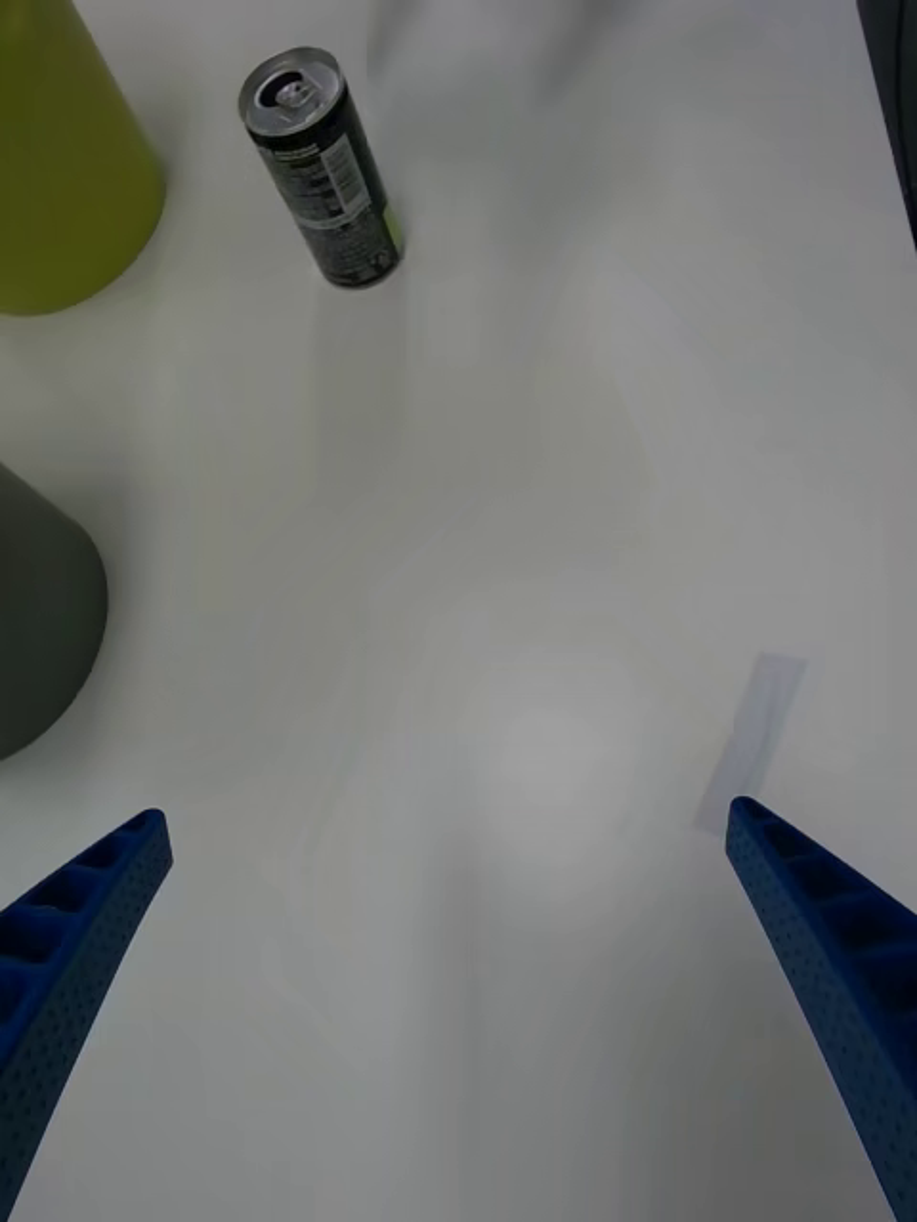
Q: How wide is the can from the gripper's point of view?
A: 5.2 centimeters or so.
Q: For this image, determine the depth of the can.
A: About 36.7 centimeters.
